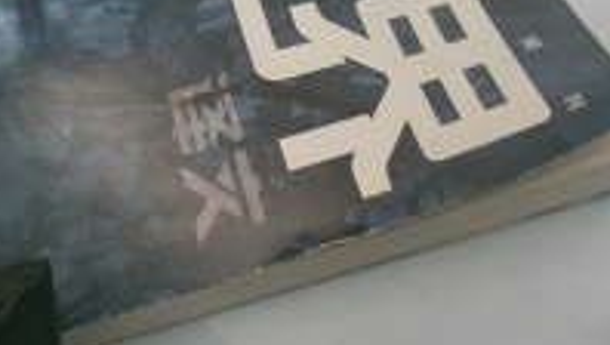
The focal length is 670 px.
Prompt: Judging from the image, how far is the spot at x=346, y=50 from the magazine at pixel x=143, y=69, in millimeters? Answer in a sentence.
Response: Taking depth into account, the spot at x=346, y=50 and the magazine at pixel x=143, y=69 are 35 mm apart.

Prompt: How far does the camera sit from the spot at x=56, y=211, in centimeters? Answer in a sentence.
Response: In this image, the depth of the spot at x=56, y=211 is roughly 9.6 cm.

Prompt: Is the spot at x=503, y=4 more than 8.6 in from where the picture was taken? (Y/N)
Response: N

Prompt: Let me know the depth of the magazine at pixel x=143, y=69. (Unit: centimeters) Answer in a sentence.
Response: From the lens, the magazine at pixel x=143, y=69 is about 11.7 cm away.

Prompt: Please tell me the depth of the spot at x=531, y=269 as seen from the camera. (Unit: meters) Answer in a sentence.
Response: From where the picture was taken, the spot at x=531, y=269 is about 0.108 m away.

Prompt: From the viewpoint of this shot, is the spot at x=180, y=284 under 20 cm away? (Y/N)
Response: Y

